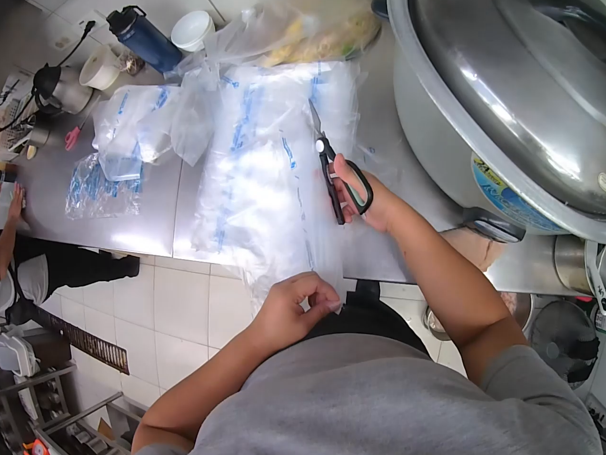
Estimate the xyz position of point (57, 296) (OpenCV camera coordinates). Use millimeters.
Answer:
(-2125, 520, 1793)

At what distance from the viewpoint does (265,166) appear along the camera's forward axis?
51.0cm

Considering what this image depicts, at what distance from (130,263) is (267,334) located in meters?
1.566

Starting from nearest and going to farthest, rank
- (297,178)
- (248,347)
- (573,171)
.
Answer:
(573,171) < (248,347) < (297,178)

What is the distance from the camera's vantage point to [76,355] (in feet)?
5.685

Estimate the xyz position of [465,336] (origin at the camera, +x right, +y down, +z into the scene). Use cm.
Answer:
(20.7, 13.5, 31.2)

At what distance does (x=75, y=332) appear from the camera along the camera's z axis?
174.6cm

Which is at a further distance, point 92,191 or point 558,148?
point 92,191

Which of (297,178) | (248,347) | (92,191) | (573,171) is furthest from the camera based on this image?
(92,191)

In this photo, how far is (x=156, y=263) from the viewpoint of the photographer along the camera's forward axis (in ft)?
5.162

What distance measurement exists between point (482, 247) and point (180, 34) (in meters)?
0.800

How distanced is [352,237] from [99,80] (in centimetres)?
83.3

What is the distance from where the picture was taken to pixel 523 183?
205 millimetres

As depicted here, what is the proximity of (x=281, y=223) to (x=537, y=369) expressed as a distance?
42.7cm

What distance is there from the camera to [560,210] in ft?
0.637

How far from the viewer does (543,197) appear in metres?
0.200

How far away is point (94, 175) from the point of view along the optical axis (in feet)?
2.110

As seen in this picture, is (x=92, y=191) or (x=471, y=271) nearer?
(x=471, y=271)

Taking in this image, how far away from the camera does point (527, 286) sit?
1.371ft

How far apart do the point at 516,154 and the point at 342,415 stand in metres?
0.260

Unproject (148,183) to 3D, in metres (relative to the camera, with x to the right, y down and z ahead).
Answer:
(-0.357, -0.110, 0.606)

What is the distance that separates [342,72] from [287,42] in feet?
0.389

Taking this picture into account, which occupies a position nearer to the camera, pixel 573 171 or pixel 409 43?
pixel 573 171
